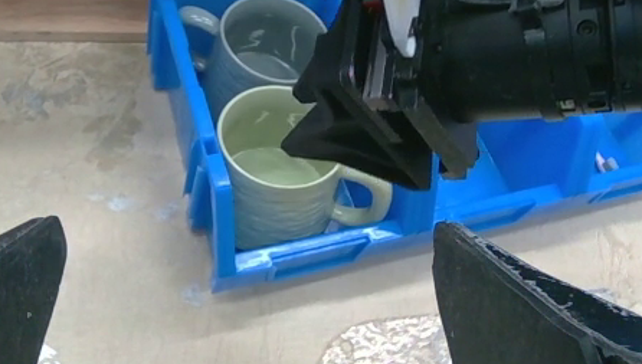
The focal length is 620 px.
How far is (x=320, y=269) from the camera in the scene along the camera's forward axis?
46.5 centimetres

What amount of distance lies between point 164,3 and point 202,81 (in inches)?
3.59

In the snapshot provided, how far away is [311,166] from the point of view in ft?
1.546

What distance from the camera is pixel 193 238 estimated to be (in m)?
0.474

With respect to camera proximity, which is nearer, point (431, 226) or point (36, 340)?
point (36, 340)

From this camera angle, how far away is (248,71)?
0.451 m

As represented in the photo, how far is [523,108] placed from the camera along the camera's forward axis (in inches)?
8.98

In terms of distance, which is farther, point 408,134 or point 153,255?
point 153,255

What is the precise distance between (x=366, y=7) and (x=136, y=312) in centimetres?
30.4

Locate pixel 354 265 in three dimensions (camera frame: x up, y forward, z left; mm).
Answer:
(-65, 501, -26)

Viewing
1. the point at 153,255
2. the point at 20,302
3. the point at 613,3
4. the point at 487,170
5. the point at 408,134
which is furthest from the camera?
the point at 487,170

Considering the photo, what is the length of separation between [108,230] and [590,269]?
0.408 metres

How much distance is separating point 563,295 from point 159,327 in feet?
1.240

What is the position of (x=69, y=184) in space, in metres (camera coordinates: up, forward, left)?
(-0.002, 0.467, 0.194)

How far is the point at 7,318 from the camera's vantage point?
0.377ft

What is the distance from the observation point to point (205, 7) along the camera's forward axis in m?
0.484

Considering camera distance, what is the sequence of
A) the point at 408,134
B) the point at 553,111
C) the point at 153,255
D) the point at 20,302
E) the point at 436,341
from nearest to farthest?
the point at 20,302
the point at 553,111
the point at 408,134
the point at 153,255
the point at 436,341

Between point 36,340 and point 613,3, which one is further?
point 613,3

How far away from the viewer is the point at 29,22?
20.23 inches

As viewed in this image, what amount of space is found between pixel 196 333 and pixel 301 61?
0.237 meters

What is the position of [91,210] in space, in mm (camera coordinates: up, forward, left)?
(-22, 463, 175)

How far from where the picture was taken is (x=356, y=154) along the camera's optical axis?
0.968 feet

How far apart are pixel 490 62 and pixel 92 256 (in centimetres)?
33.3
